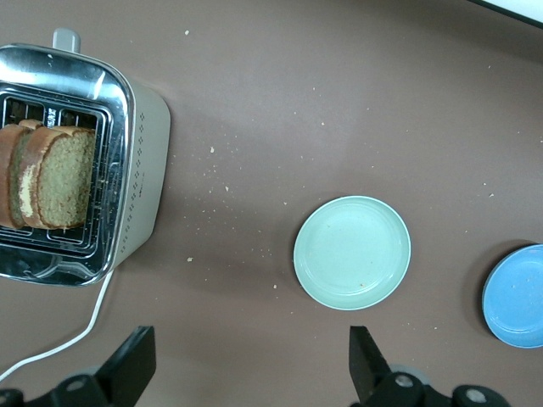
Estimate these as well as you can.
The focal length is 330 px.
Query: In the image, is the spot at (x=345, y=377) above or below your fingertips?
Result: below
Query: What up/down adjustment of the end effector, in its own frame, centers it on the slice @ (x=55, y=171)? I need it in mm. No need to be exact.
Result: up 83 millimetres
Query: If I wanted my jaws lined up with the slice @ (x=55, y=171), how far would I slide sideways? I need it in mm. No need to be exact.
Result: left 200 millimetres
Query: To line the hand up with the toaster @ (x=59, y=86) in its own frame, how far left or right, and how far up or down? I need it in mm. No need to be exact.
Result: left 203 millimetres, up 167 millimetres
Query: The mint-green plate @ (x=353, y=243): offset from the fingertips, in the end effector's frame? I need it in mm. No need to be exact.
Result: right 145 millimetres, down 35 millimetres, forward 396 millimetres
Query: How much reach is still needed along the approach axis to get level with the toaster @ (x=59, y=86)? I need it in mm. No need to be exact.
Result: approximately 174 millimetres
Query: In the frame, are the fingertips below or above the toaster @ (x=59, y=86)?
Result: below
